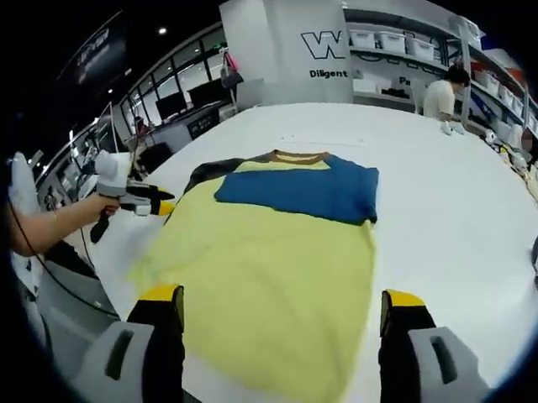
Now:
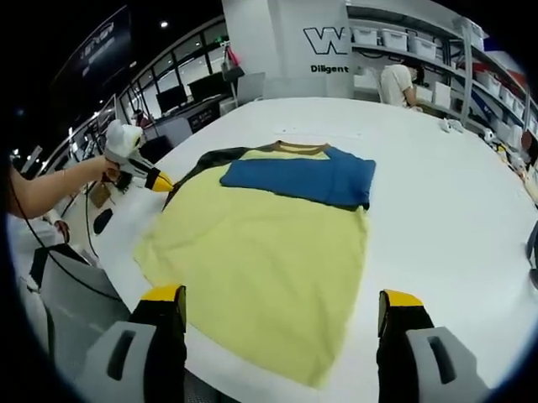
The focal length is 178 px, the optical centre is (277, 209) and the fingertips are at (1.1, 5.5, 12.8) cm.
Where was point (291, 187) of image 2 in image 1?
[290, 201]
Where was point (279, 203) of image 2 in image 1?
[279, 219]
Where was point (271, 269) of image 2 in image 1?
[271, 293]
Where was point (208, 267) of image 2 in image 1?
[203, 290]
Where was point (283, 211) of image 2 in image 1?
[283, 228]
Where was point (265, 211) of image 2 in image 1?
[263, 228]
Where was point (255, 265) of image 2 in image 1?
[253, 289]
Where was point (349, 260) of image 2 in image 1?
[356, 281]
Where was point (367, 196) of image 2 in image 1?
[374, 209]
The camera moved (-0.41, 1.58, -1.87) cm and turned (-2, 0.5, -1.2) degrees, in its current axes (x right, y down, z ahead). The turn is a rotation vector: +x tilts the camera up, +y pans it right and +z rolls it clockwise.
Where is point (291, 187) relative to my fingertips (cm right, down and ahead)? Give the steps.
In image 1: (290, 201)
Lens distortion: small
With the camera's turn undone = (290, 201) rotated by (2, -0.5, 1.2) degrees = (289, 195)
Disparity in y = 195 - 187 = 8 px, too small to triangulate
Depth ≈ 30.6 cm
Right of the camera ≈ 2.3 cm
Down from the camera ≈ -3.9 cm
Offset = (right, down, depth) - fingertips = (2.3, -3.9, 30.6) - (1.1, 5.5, 12.8) = (1.2, -9.4, 17.8) cm
Between the fingers? no
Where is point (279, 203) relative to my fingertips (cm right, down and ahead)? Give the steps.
In image 1: (279, 219)
Lens distortion: small
With the camera's turn undone = (279, 219) rotated by (2, -0.5, 1.2) degrees = (277, 213)
Disparity in y = 213 - 203 = 10 px
Pixels from centre = 213 - 209 = 4 px
Depth = (focal length × move down - pixels from centre × move ahead) / disparity = (178 × 1.58 - 4 × (-1.87)) / 10 = (281.24 - (-7.48)) / 10 = 288.72 / 10 = 28.9 cm
Right of the camera = (x - centre x) × depth / focal length = (279 - 277) × 28.9 / 178 = 0.3 cm
Down from the camera = (y - centre y) × depth / focal length = (203 - 209) × 28.9 / 178 = -1.0 cm
Offset = (right, down, depth) - fingertips = (0.3, -1.0, 28.9) - (1.1, 5.5, 12.8) = (-0.8, -6.5, 16.1) cm
Between the fingers? no
